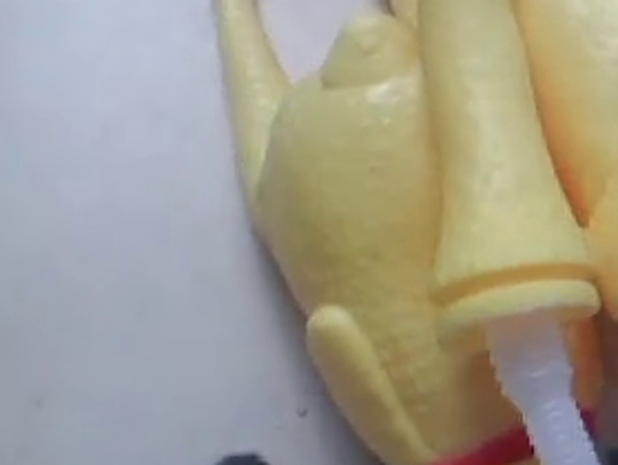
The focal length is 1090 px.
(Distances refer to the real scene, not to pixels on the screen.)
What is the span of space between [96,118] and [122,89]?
0.013 m

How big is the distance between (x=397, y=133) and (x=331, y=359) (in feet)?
0.201

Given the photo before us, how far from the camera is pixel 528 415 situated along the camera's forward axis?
0.233 metres

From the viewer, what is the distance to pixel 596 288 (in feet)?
0.825

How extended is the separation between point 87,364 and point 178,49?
0.108 metres

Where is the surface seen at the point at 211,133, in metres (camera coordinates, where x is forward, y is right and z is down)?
(0.358, -0.031, -0.032)

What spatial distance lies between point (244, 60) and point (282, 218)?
74 millimetres

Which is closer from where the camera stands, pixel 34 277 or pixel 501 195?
pixel 501 195

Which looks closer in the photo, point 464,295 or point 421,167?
point 464,295

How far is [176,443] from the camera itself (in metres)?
0.323

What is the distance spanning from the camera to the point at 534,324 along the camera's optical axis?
234 millimetres

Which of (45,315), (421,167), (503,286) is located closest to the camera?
(503,286)

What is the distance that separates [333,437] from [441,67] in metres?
0.121

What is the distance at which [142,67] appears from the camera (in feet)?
1.200

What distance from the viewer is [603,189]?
0.251m

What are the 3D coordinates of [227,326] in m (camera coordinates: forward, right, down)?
(0.336, -0.024, 0.029)

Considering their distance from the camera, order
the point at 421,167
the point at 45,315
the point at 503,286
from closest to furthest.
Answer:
the point at 503,286
the point at 421,167
the point at 45,315

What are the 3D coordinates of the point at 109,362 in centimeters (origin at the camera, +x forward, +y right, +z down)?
(33.2, -5.8, 3.8)

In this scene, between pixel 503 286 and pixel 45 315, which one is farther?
pixel 45 315

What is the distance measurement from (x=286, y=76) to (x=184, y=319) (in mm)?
84

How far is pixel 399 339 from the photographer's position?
274 millimetres

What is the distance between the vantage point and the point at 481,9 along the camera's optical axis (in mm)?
261

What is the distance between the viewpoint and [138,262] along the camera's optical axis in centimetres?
34.2
